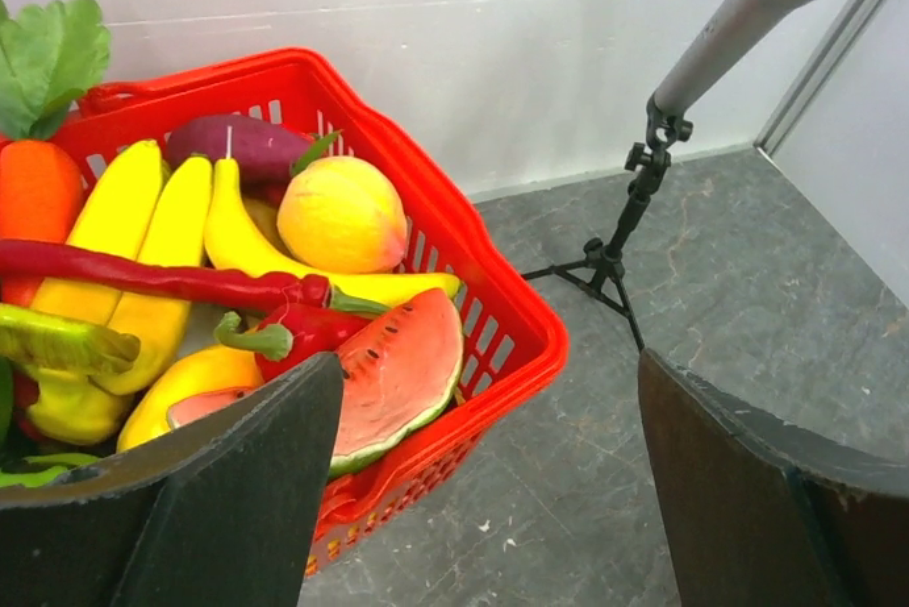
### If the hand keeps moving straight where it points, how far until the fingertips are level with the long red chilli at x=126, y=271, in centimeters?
About 11.7 centimeters.

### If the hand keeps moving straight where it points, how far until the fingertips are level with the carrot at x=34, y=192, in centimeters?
About 16.8 centimeters.

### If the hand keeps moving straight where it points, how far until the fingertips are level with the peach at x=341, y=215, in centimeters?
About 17.1 centimeters.

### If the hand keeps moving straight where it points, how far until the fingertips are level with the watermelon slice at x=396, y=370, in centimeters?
About 6.9 centimeters.

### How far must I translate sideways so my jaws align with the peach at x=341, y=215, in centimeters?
Left 8.9 centimeters.

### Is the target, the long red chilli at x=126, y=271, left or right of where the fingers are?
Left.

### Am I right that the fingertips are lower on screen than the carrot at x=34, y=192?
Yes.

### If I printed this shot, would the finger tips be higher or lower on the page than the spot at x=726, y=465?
Higher.

